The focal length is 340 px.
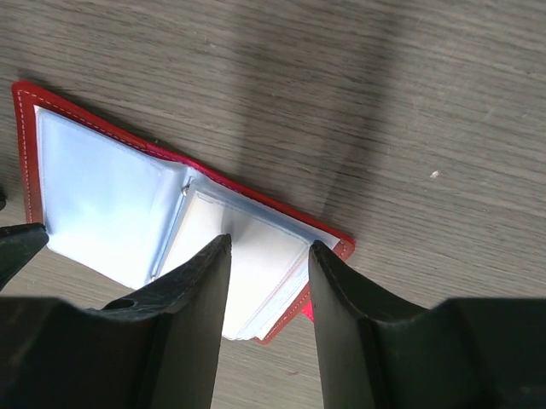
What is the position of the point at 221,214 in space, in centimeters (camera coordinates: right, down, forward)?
(-2.4, 0.5, 15.3)

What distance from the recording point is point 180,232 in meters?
0.16

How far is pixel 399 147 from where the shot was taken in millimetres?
122

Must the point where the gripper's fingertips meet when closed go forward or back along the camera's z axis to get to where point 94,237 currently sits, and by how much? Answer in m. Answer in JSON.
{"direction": "forward", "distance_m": 0.027}

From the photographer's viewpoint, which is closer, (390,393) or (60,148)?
(390,393)

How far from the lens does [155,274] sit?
7.28 inches

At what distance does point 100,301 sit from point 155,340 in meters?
0.21

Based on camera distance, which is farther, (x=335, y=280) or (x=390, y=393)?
(x=335, y=280)

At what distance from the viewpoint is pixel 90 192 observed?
15.7 cm

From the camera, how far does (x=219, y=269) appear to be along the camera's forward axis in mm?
115

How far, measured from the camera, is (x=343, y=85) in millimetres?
114

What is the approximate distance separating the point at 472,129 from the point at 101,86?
140mm

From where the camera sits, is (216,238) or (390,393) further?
(216,238)

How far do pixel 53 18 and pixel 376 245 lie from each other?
6.16 inches

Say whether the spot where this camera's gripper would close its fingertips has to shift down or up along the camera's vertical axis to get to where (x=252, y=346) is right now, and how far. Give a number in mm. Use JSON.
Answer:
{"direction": "down", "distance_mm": 78}

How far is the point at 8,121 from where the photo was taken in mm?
152

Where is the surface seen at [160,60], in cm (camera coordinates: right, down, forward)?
(-4.1, -5.3, 12.1)

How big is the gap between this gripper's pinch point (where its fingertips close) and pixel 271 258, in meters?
0.02

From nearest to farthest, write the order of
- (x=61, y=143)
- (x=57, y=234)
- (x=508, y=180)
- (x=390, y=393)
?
(x=390, y=393), (x=508, y=180), (x=61, y=143), (x=57, y=234)

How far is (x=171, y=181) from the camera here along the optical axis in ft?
0.47

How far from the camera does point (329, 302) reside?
0.285 ft

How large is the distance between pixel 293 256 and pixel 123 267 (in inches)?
3.90

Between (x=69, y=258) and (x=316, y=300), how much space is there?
0.561 ft

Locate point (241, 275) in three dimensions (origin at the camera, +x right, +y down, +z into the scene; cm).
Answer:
(-1.7, 3.7, 17.2)

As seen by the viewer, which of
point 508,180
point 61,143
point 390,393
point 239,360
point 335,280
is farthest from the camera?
point 239,360

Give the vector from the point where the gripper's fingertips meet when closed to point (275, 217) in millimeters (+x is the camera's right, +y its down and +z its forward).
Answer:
(4, -12, 2)

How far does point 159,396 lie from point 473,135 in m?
0.12
